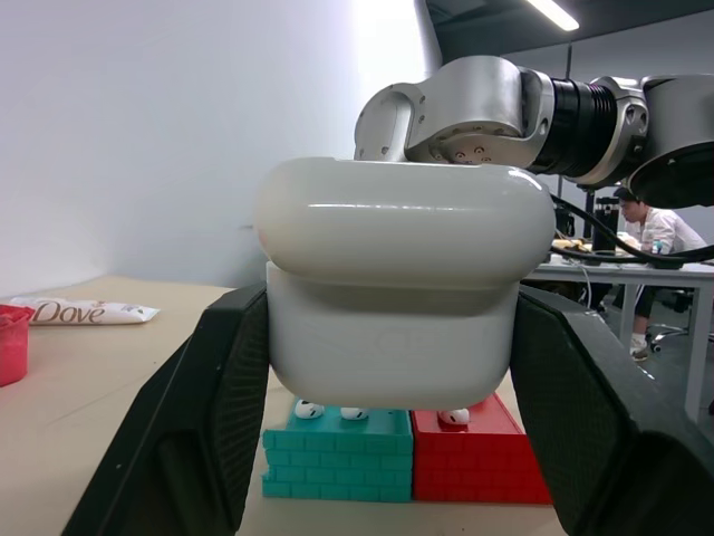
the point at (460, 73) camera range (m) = 0.239
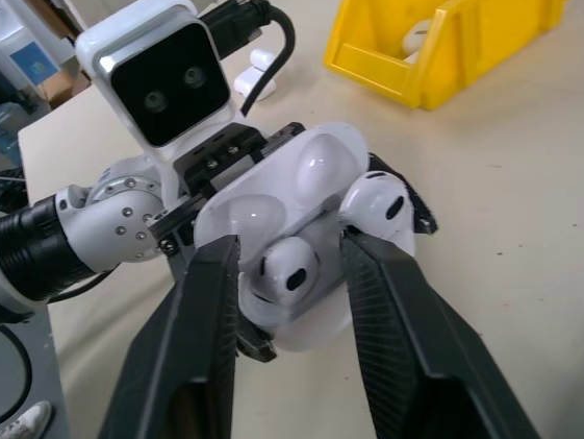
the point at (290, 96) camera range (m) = 0.415
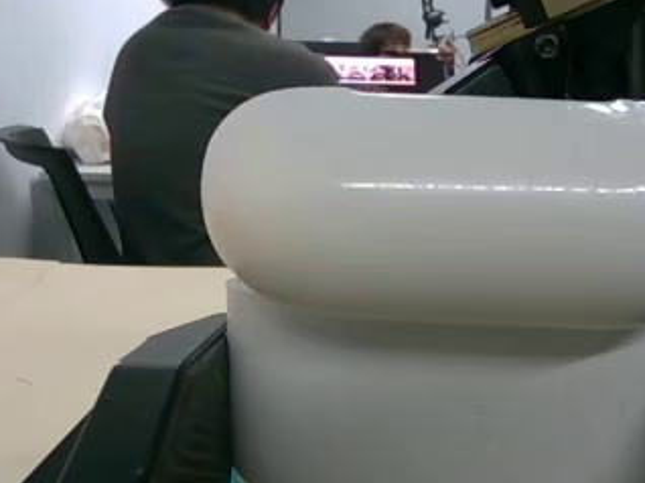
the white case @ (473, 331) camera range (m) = 0.082
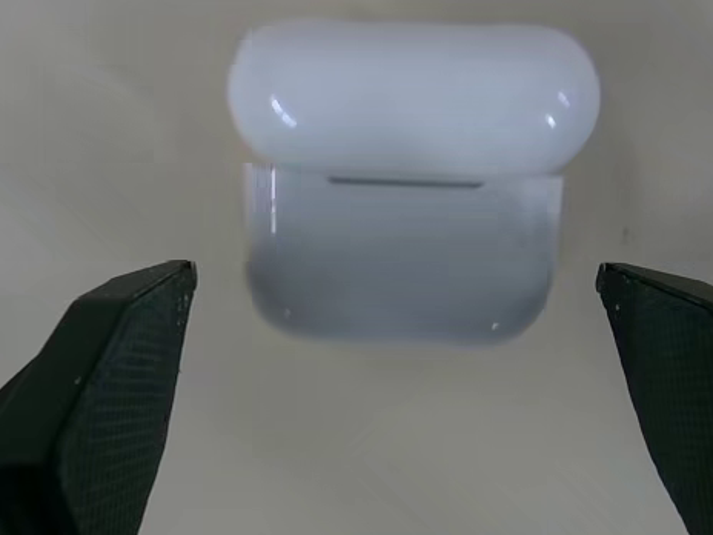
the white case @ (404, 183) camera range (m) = 0.094
